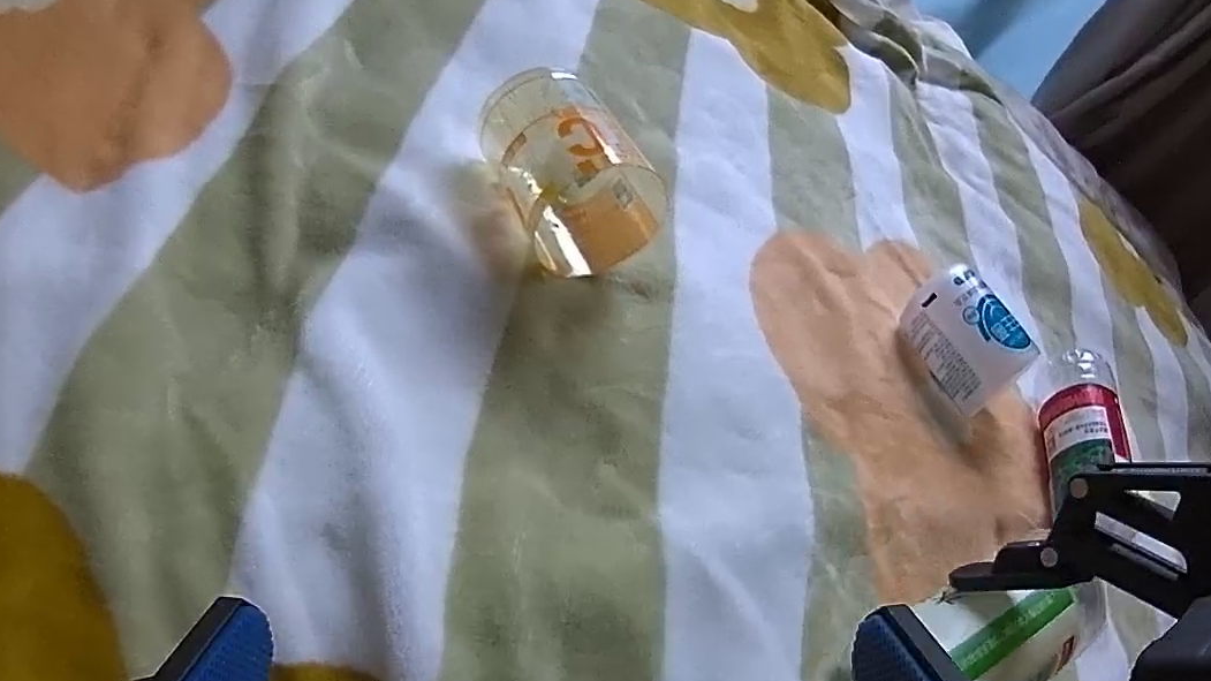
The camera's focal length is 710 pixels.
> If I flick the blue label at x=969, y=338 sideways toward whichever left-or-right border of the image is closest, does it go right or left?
Right.
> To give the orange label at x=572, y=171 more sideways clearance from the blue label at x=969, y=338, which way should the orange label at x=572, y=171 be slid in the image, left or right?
Left.
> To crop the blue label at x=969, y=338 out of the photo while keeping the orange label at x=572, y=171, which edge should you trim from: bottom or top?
Bottom.
